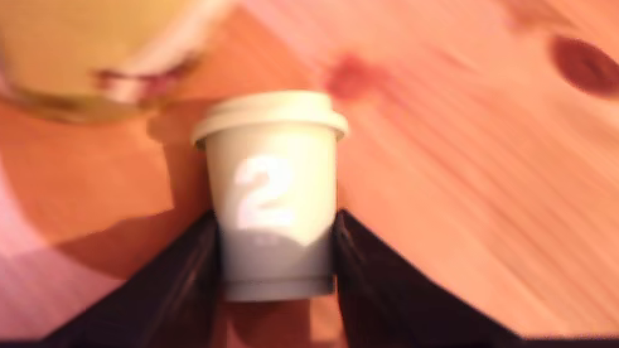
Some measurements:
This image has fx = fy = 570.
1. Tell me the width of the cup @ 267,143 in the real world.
0.03m wide.
